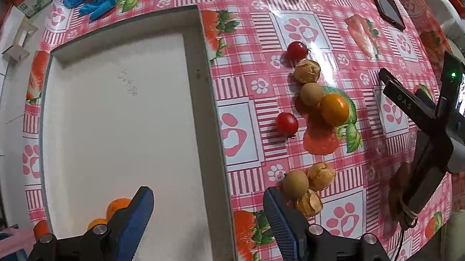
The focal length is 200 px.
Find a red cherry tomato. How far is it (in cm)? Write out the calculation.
Pixel: (286, 121)
Edges: (286, 112), (286, 136)
Size in pixels = 136 - 112 = 24 px
Actual size ~ 2.4 cm
Depth = focal length * actual size / size in pixels = 200 * 2.4 / 24 = 20.0 cm
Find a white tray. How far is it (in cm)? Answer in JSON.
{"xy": [129, 110], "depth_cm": 20.8}
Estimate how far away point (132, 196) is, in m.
0.195
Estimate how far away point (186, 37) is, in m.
0.216
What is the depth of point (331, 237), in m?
0.064
